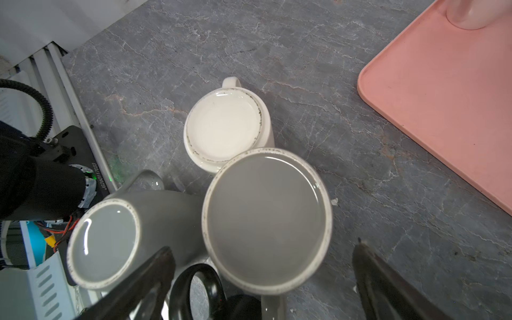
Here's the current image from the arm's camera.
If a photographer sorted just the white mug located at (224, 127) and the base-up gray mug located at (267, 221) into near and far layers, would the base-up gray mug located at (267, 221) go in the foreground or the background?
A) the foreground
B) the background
A
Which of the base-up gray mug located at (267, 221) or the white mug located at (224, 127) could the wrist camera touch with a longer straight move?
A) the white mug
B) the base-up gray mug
A
